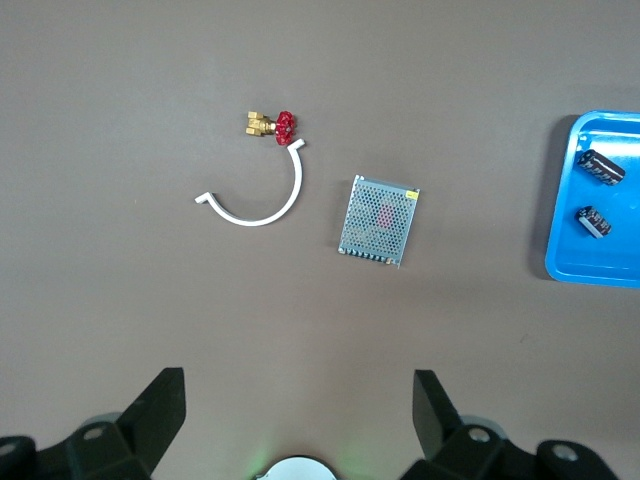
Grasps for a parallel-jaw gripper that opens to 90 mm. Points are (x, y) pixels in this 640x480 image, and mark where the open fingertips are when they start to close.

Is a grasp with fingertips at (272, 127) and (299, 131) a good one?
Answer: Yes

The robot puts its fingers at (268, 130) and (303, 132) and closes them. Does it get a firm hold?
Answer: Yes

